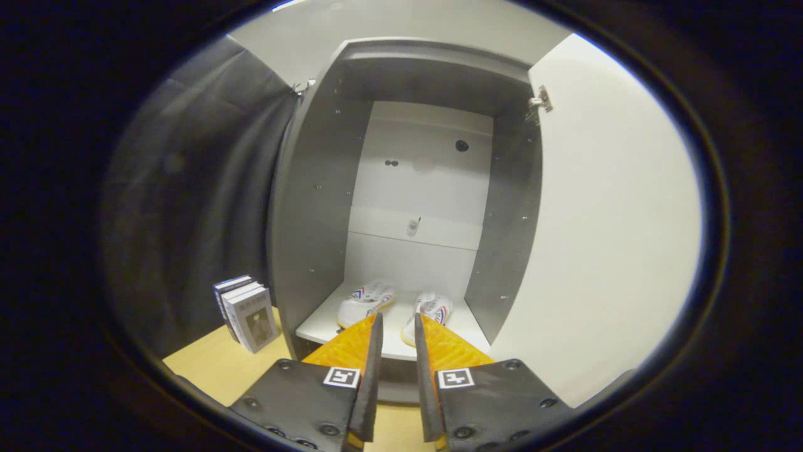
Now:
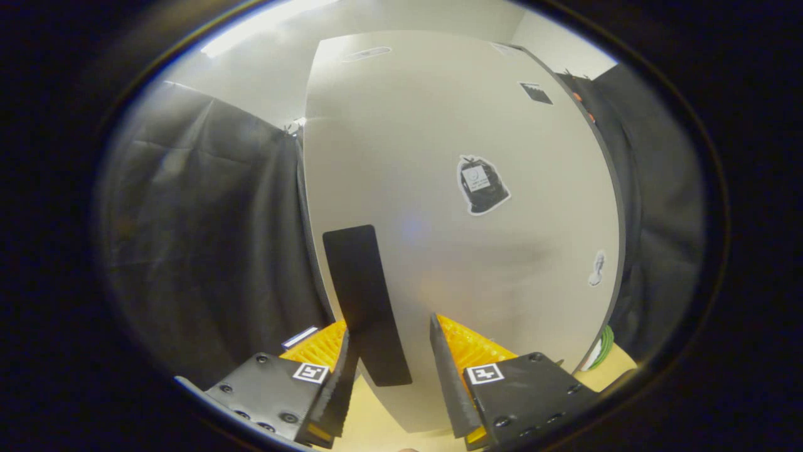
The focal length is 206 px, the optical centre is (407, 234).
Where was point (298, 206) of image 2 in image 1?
[276, 157]
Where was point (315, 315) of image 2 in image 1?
[256, 264]
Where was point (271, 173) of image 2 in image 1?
[264, 119]
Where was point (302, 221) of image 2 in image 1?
[274, 173]
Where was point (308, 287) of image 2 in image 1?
[257, 238]
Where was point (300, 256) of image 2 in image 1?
[259, 206]
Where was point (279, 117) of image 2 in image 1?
[298, 68]
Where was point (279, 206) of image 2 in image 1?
[258, 153]
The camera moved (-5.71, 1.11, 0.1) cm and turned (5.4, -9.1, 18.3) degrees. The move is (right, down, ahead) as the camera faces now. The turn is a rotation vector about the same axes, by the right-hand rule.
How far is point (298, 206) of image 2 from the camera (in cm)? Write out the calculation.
In image 1: (276, 157)
Lens distortion: too large to triangulate
Depth by eye ≈ 99.1 cm
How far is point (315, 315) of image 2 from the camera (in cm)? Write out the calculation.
In image 1: (256, 264)
Lens distortion: too large to triangulate
Depth by eye ≈ 89.2 cm
